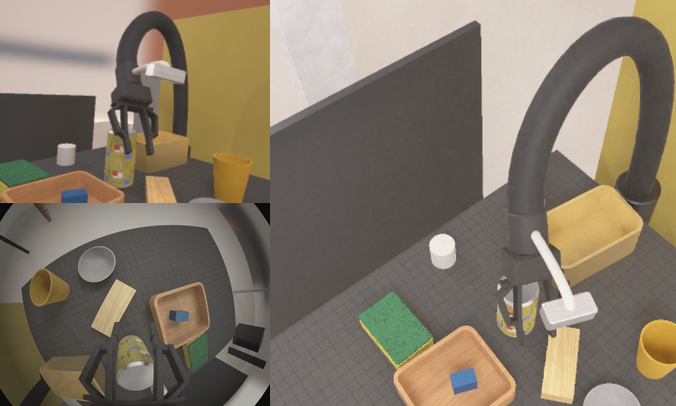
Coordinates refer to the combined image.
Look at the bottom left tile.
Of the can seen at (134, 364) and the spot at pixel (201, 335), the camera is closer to the can seen at (134, 364).
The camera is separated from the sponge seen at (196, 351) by 8.7 inches.
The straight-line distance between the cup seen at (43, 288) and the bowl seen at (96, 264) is 5.9 inches.
